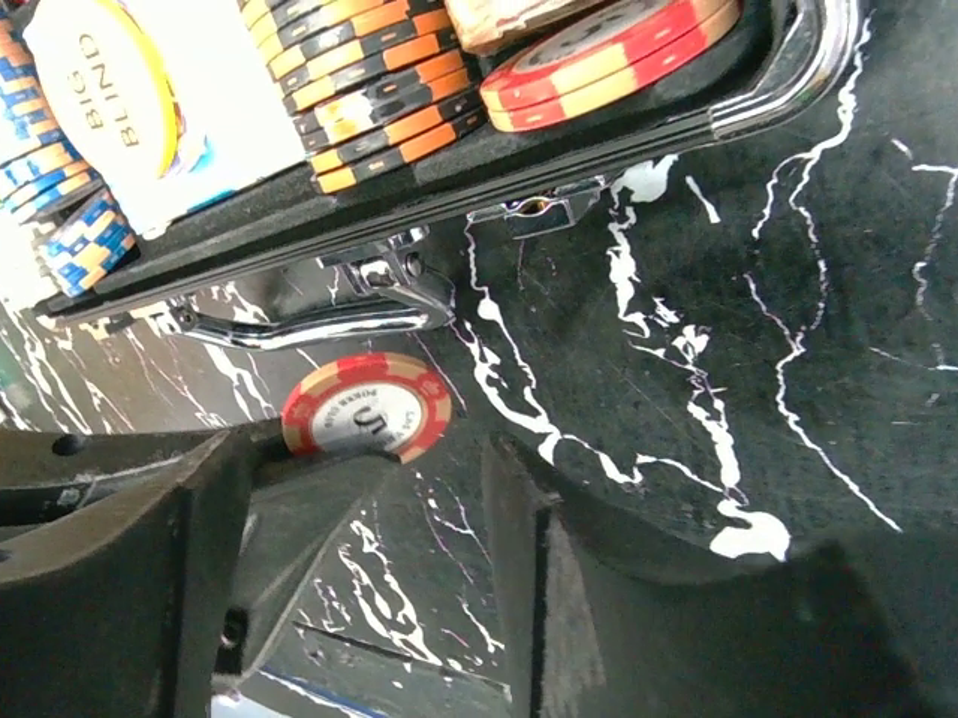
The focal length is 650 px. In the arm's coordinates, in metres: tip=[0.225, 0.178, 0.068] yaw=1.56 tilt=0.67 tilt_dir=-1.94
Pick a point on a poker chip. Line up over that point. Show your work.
Poker chip: at (371, 400)
Spot straight below the gripper: (370, 435)
Error right in the picture: about -0.001 m
Error up in the picture: about 0.009 m
Picture right, in the arm's axes = (cos(yaw), sin(yaw)) = (cos(1.56), sin(1.56)) = (0.011, 1.000)
Picture up, in the arm's axes = (-sin(yaw), cos(yaw)) = (-1.000, 0.011)
Move = error right * picture right + error up * picture up = -0.001 * (0.011, 1.000) + 0.009 * (-1.000, 0.011) = (-0.009, -0.001) m
Target = tip + move = (0.225, 0.178) + (-0.009, -0.001) = (0.216, 0.177) m
Distance to move = sqrt((-0.009)^2 + (-0.001)^2) = 0.009 m
Already lined up (within 0.02 m)? 0.009 < 0.02, so yes
